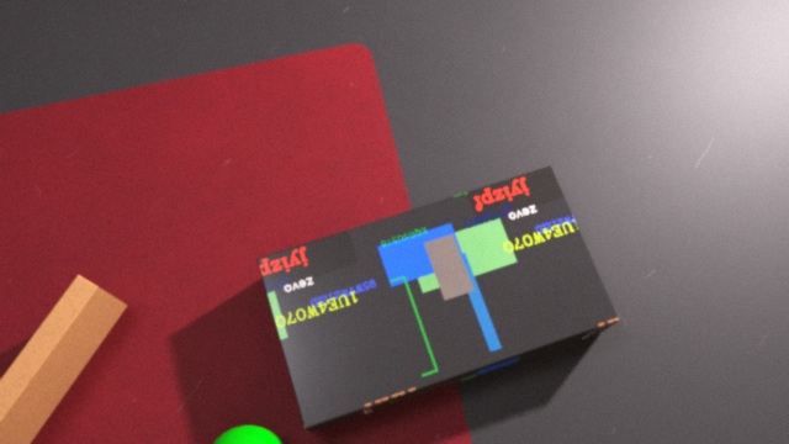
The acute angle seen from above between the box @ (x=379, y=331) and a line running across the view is 19°.
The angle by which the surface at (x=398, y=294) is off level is 0°.
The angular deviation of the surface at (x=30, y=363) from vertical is 90°.
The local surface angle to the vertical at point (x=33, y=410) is 0°.
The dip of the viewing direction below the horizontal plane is 71°.
